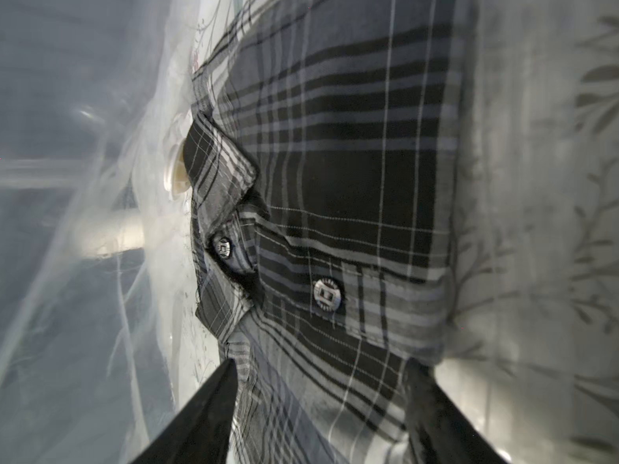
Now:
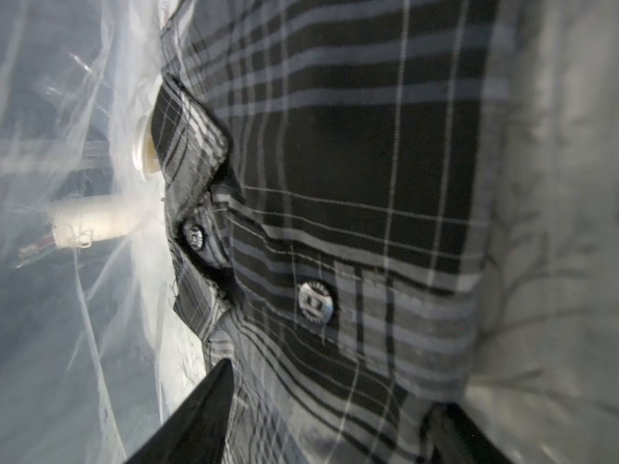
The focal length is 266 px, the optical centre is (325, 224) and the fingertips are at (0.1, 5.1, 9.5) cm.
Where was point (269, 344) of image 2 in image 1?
[285, 335]
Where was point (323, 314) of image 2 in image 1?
[333, 303]
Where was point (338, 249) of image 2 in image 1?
[344, 253]
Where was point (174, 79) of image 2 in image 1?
[206, 116]
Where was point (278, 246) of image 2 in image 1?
[298, 252]
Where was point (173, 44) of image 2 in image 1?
[205, 87]
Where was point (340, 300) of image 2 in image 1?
[346, 291]
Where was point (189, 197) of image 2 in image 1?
[221, 214]
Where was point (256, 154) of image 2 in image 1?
[280, 182]
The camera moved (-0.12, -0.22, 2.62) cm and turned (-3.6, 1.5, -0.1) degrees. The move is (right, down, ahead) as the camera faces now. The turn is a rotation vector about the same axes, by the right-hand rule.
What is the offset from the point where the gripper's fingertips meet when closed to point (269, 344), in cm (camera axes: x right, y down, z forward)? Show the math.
Match in image 1: (285, 335)
Lens distortion: small
Without the rotation = (285, 335) rotated by (3.6, -1.5, 0.1) degrees = (279, 316)
Parallax in y = 316 - 344 = -28 px
Pixels from centre = 316 - 224 = 92 px
Depth = (focal length * move down - pixels from centre * move ahead) / parallax = (266 * (-0.22) - 92 * 2.62) / (-28) = (-58.52 - 241.04) / (-28) = -299.56 / (-28) = 10.7 cm
Right of the camera ~ -2.3 cm
Down from the camera ~ 4.5 cm
Offset = (right, down, depth) - fingertips = (-2.3, 4.5, 10.7) - (0.1, 5.1, 9.5) = (-2.4, -0.6, 1.2) cm
Would the fingertips close on that exact spot? maybe
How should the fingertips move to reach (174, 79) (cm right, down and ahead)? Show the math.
Match in image 1: (206, 116)
Lens distortion: small
Without the rotation = (206, 116) rotated by (3.6, -1.5, 0.1) degrees = (194, 94)
Parallax in x = 194 - 174 = 20 px
Pixels from centre = 194 - 325 = -131 px
Depth = (focal length * move right - pixels from centre * move ahead) / parallax = (266 * (-0.12) - (-131) * 2.62) / 20 = (-31.92 - (-343.22)) / 20 = 311.3 / 20 = 15.6 cm
Right of the camera ~ -8.8 cm
Down from the camera ~ -8.0 cm
Offset = (right, down, depth) - fingertips = (-8.8, -8.0, 15.6) - (0.1, 5.1, 9.5) = (-8.9, -13.1, 6.1) cm
Would the fingertips close on that exact spot? no
